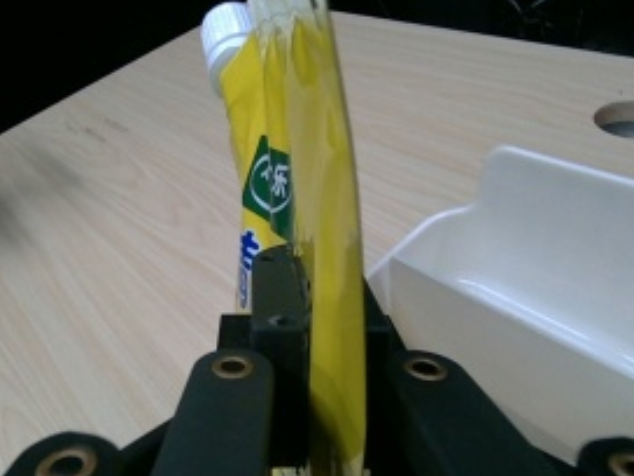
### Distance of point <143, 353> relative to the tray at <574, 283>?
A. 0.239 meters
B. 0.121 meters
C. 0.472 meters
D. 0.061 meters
A

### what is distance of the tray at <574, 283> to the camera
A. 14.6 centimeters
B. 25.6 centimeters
B

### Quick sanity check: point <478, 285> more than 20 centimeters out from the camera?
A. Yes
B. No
A

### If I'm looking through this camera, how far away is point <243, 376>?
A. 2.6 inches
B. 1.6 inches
A

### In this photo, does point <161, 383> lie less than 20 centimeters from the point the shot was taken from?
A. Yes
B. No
B

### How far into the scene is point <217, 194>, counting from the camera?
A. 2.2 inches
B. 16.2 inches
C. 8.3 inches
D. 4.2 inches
B

